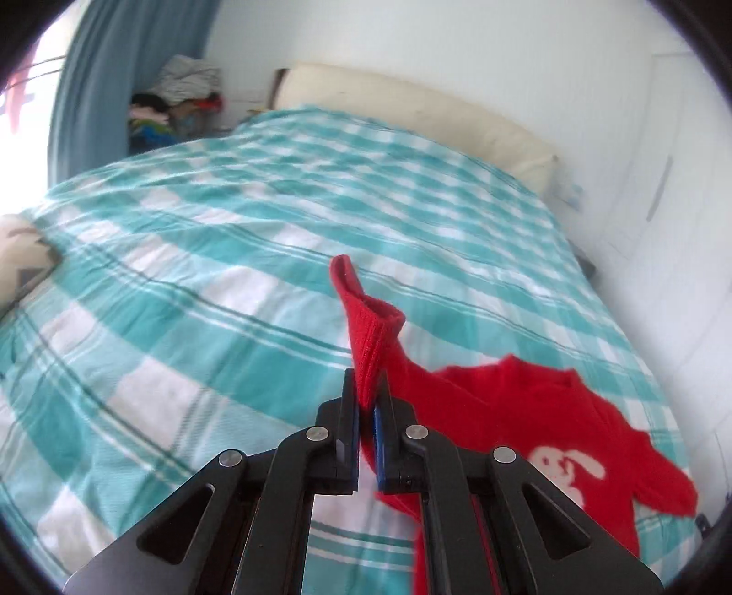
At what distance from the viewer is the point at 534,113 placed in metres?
1.144

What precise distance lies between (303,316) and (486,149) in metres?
1.418

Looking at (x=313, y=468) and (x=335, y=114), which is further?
(x=335, y=114)

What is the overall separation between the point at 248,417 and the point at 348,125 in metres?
1.348

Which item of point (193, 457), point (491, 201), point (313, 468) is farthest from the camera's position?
point (491, 201)

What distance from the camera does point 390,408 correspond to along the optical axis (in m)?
0.087

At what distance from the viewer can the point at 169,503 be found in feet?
0.133

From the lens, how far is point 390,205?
76.4cm

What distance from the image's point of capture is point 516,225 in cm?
101.9

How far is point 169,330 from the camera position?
24.9 centimetres

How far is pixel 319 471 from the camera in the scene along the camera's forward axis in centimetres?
6.4

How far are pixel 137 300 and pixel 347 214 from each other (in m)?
0.474

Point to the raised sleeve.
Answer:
[366, 330]

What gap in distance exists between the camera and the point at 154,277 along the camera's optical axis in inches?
11.88

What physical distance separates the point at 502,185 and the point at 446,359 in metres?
1.217

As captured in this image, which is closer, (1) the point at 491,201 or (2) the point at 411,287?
(2) the point at 411,287

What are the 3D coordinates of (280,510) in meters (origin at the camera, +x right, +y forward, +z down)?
(-0.017, 0.045, 0.043)

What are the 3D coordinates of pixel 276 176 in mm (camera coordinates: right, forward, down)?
(-240, 704, -353)
